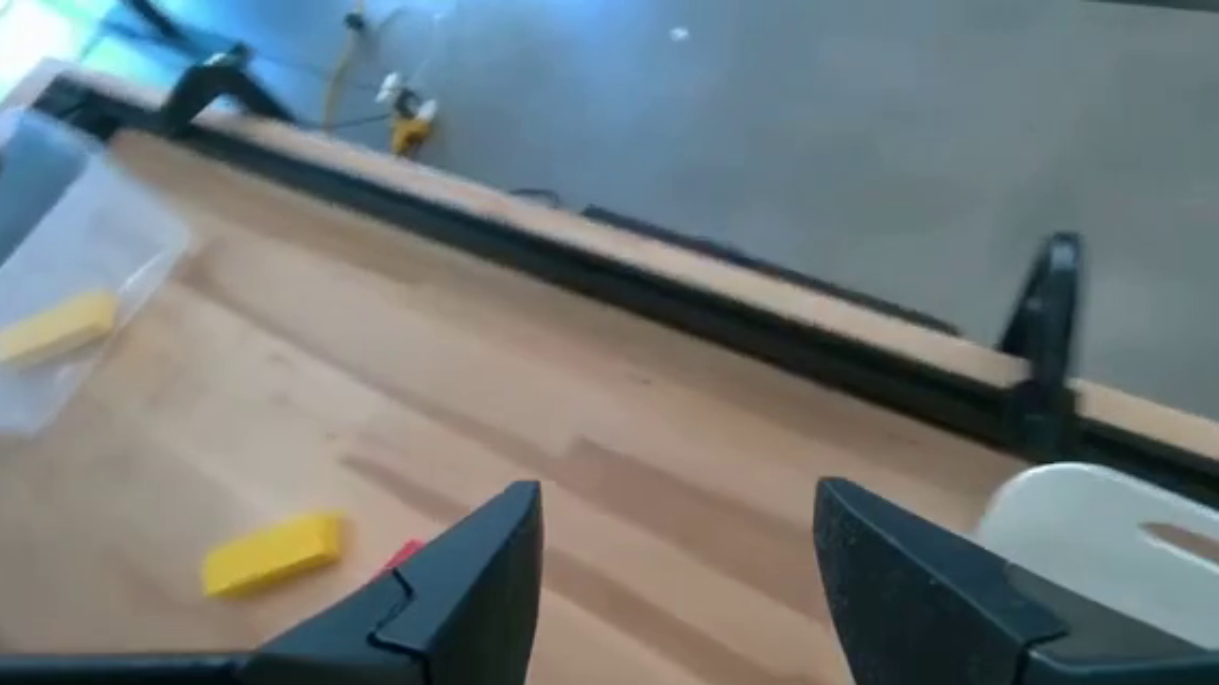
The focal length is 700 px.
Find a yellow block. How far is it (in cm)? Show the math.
Pixel: (295, 546)
Endpoints: (202, 579), (340, 530)
Apparent size = sqrt((340 - 202)**2 + (579 - 530)**2) = 146 px
Real size ~ 7.7 cm
Distance = focal length * real size / apparent size = 700 * 7.7 / 146 = 36.9 cm
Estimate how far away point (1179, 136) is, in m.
1.249
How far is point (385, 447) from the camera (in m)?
0.382
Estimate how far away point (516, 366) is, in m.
0.381
